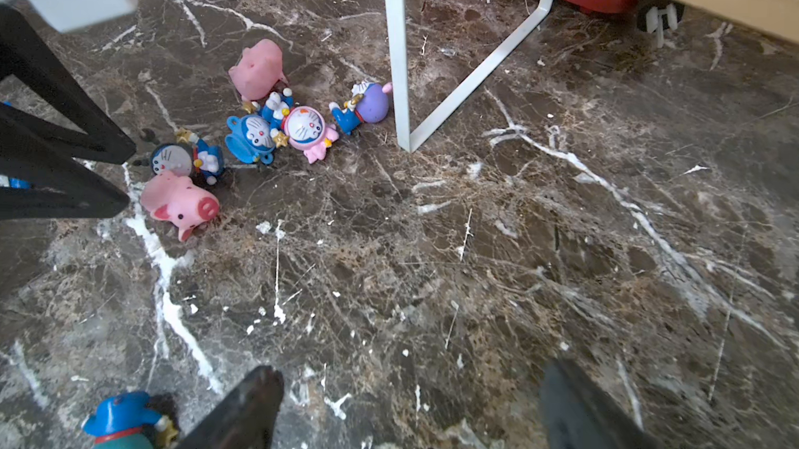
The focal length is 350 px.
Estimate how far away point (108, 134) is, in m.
0.190
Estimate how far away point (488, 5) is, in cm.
34.9
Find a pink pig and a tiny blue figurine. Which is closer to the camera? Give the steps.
Pink pig: pixel (172, 199), depth: about 21.3 cm
Tiny blue figurine: pixel (249, 140), depth: about 24.1 cm
Depths: 21.3 < 24.1
Closer: pink pig
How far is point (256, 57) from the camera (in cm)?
27.9
